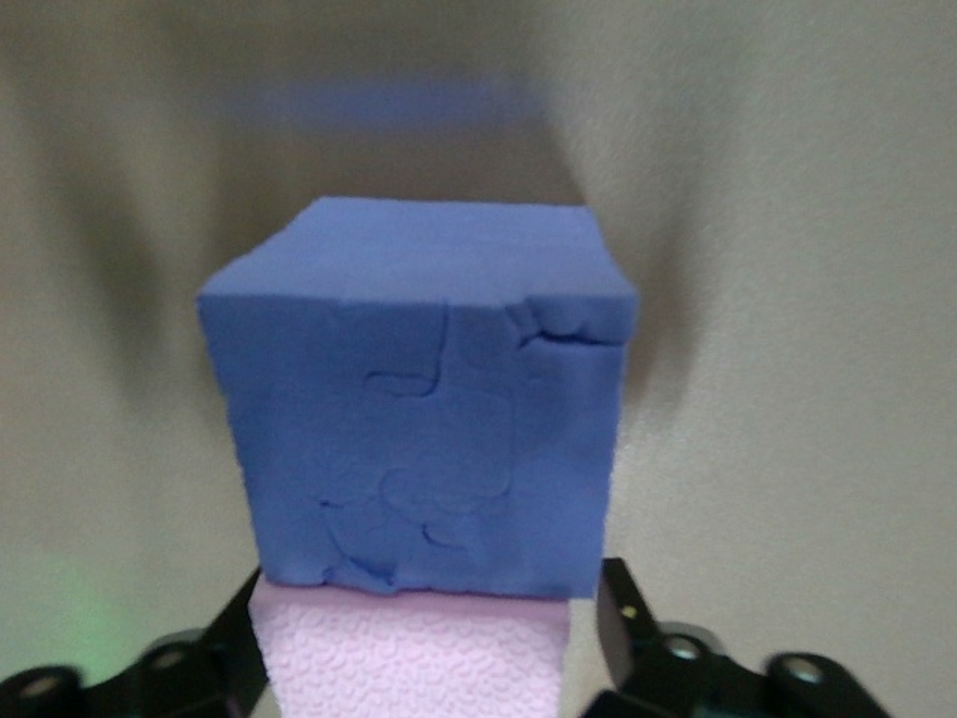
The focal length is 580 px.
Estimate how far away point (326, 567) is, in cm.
10.8
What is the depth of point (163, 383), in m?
0.161
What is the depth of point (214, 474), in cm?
17.5
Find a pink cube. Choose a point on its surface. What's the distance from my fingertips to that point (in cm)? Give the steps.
Where the fingertips would meet: pixel (443, 572), depth ~ 16.4 cm
Pink cube: pixel (414, 657), depth ~ 11.1 cm
Ahead = object depth - fingertip depth = 11.1 - 16.4 = -5.3 cm
Right of the fingertips ~ -0.2 cm
Down from the fingertips ~ -0.3 cm
Total distance = sqrt(ahead**2 + right**2 + down**2) = sqrt((-5.3)**2 + (-0.2)**2 + (-0.3)**2) = 5.3 cm
